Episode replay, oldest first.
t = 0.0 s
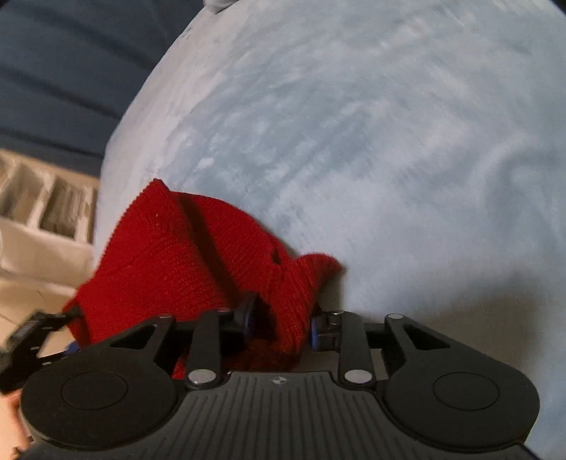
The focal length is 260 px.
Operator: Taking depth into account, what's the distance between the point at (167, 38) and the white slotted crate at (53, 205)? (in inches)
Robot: 35.8 inches
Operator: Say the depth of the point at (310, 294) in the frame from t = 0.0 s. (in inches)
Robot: 4.8 inches
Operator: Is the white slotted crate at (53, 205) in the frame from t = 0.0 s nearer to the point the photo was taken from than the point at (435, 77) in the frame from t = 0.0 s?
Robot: No
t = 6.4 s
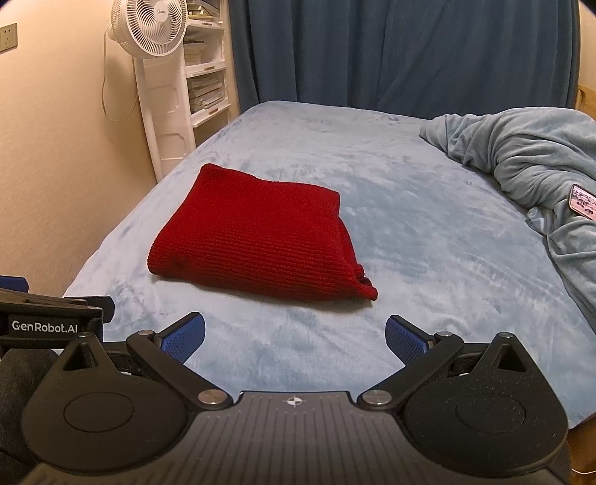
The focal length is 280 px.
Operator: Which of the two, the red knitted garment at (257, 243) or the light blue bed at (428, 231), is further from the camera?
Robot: The light blue bed
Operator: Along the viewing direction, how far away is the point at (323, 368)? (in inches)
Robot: 12.2 inches
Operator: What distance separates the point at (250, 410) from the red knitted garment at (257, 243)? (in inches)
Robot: 12.4 inches
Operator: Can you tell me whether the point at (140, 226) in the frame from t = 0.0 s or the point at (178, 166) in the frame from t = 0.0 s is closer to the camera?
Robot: The point at (140, 226) in the frame from t = 0.0 s
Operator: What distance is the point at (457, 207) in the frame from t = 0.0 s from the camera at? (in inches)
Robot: 4.3 inches
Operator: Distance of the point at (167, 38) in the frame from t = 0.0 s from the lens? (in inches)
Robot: 33.9 inches
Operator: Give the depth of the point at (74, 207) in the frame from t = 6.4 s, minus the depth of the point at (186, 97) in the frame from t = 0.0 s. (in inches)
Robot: 13.3 inches
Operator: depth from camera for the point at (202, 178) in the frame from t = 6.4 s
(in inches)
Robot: 19.5 inches
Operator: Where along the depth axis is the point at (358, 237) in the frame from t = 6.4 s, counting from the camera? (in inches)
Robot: 19.9 inches
